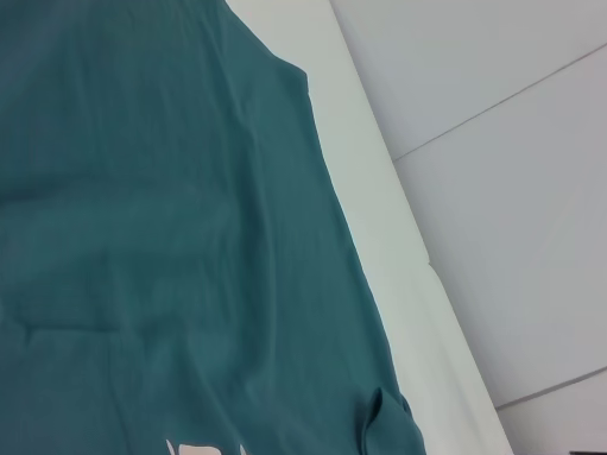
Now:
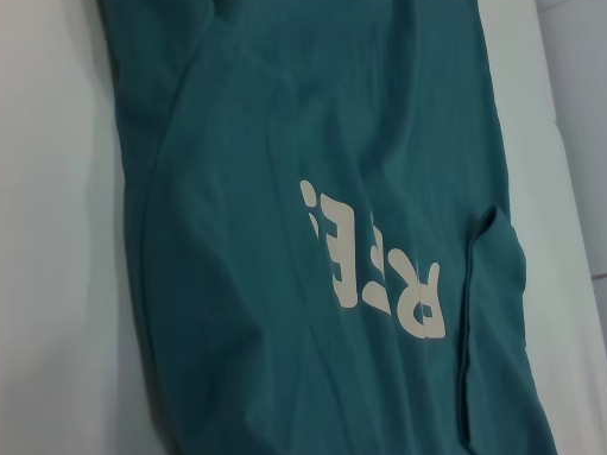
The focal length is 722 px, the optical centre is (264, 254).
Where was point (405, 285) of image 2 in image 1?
out of view
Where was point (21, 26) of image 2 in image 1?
out of view
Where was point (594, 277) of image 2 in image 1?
[498, 407]
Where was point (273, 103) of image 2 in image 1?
[109, 367]
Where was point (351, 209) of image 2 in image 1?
[216, 450]
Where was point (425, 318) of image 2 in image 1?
out of view
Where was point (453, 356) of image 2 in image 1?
out of view
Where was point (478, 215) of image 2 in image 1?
[365, 399]
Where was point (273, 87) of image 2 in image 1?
[107, 348]
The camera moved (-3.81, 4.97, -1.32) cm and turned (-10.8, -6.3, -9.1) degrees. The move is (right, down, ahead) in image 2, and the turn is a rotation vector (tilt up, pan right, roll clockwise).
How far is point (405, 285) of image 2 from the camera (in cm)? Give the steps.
Match in image 1: out of view, so can't triangulate
Depth ≈ 41.4 cm
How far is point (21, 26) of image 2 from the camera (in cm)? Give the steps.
Match in image 1: out of view, so can't triangulate
Depth ≈ 23.1 cm
